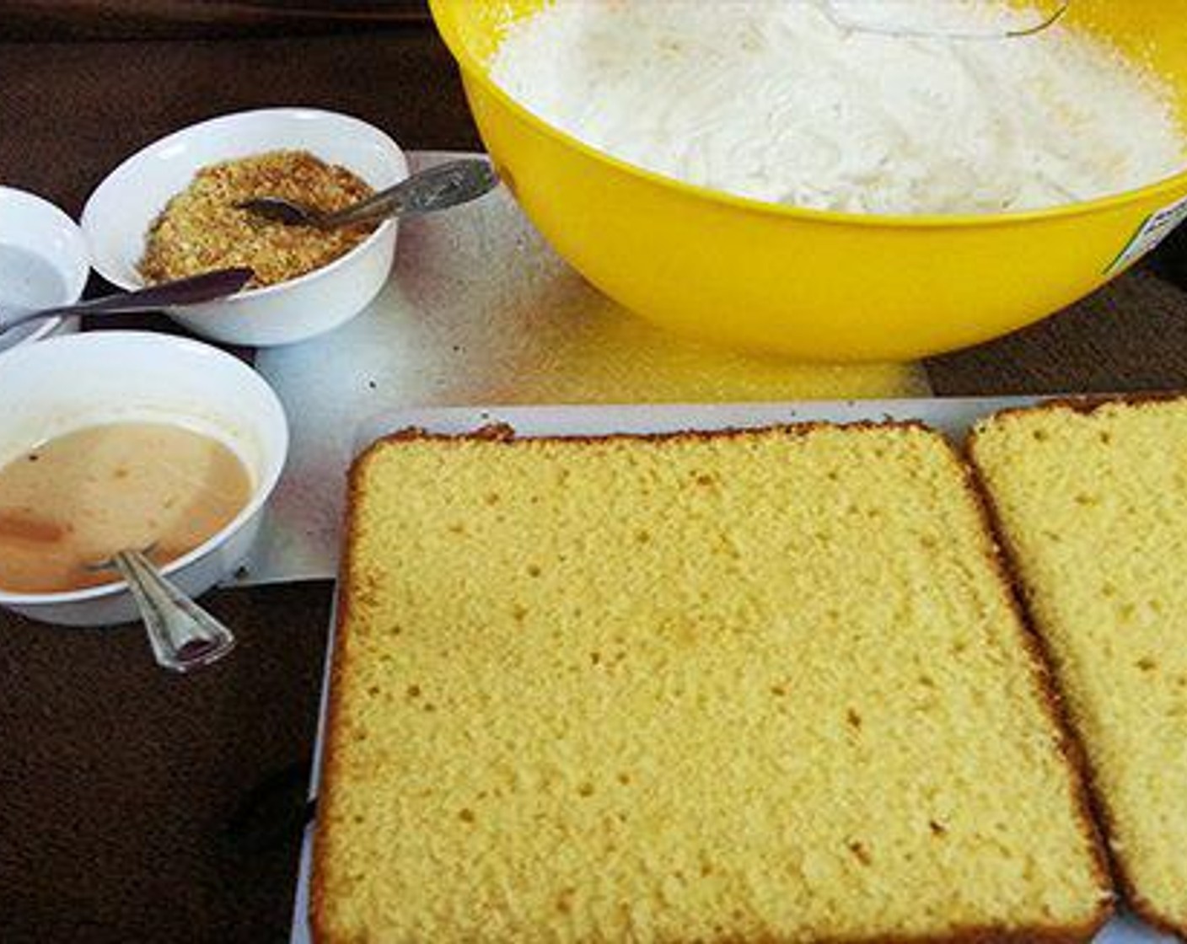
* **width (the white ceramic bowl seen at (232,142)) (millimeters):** 121
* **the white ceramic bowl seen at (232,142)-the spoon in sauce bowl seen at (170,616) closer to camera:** spoon in sauce bowl
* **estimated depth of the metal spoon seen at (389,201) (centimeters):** 70
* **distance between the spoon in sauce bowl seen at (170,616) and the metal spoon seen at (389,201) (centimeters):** 20
